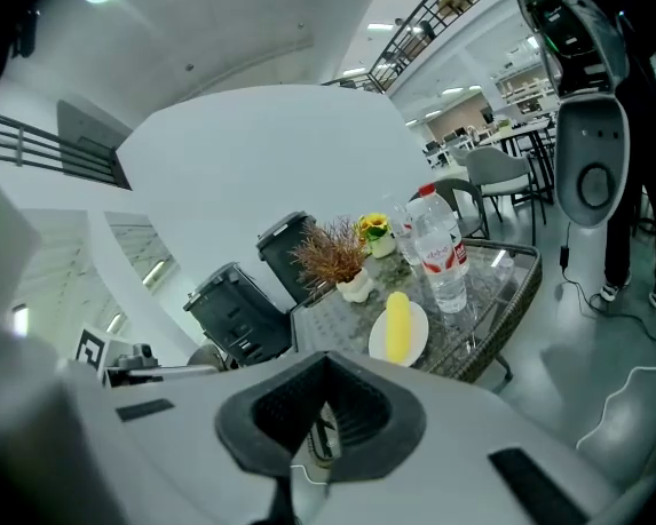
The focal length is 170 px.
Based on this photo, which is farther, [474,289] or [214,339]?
[214,339]

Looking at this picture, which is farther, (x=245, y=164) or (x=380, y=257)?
(x=245, y=164)

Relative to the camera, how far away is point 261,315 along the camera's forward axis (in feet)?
4.81

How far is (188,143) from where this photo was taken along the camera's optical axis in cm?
158.8

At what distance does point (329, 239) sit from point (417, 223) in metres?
0.24

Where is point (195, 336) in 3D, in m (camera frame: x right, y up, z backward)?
(-2.833, -1.551, -2.972)

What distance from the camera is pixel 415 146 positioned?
7.404 feet

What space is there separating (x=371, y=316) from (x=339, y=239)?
0.751ft

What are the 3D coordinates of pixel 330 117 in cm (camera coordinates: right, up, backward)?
(2.4, 193.8, -193.5)

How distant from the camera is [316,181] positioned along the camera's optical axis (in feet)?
6.41

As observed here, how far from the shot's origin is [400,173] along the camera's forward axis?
2.20 metres

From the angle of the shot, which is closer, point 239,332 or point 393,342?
point 393,342

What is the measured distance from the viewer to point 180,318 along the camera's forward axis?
116.33 inches

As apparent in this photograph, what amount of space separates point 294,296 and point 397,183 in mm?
2005

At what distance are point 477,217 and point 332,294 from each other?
1.12 meters

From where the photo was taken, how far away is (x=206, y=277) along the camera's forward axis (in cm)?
181.7

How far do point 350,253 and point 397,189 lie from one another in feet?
7.20

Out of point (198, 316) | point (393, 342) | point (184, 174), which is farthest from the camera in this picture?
point (184, 174)

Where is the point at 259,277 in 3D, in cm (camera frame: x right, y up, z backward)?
(-78.5, -16.6, -189.8)

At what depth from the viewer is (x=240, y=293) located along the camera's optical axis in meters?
1.42

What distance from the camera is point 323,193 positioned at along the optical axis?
1.98m

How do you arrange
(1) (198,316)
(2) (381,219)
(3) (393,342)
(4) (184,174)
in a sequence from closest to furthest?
(3) (393,342)
(2) (381,219)
(1) (198,316)
(4) (184,174)

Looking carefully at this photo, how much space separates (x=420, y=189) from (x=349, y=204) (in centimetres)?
183.0
